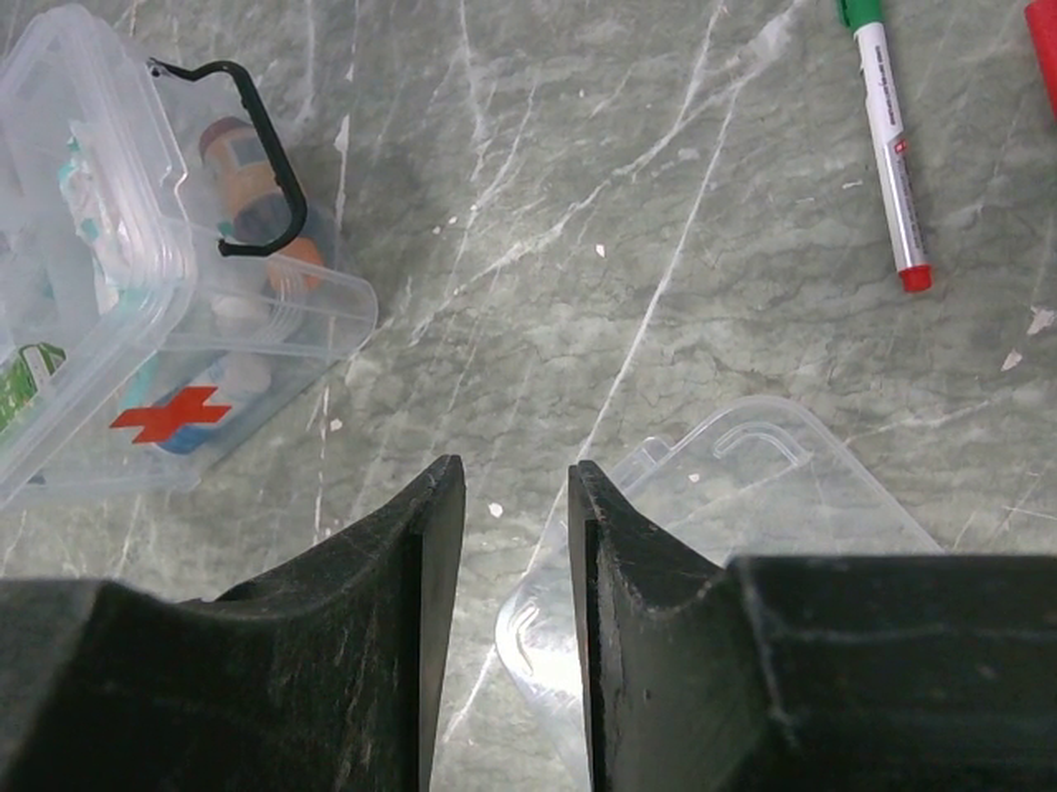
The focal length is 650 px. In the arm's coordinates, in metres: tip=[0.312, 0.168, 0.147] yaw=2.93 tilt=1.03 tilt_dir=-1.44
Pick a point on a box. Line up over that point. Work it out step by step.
Box: at (152, 347)
Spot straight below the gripper: (694, 449)
Offset right in the picture ≈ -0.180 m
Offset up in the picture ≈ 0.039 m
Picture right, in the arm's axes = (cos(yaw), sin(yaw)) = (cos(2.93), sin(2.93)) = (-0.978, 0.210)
Picture up, in the arm's axes = (-sin(yaw), cos(yaw)) = (-0.210, -0.978)
Move = offset right * picture right + offset up * picture up = -0.180 * (-0.978, 0.210) + 0.039 * (-0.210, -0.978) = (0.168, -0.076) m
Target = tip + move = (0.312, 0.168) + (0.168, -0.076) = (0.480, 0.092) m
Length of the move = sqrt(0.168^2 + (-0.076)^2) = 0.184 m
Lined up before the move (within 0.02 m)? 0.184 >= 0.02, so no
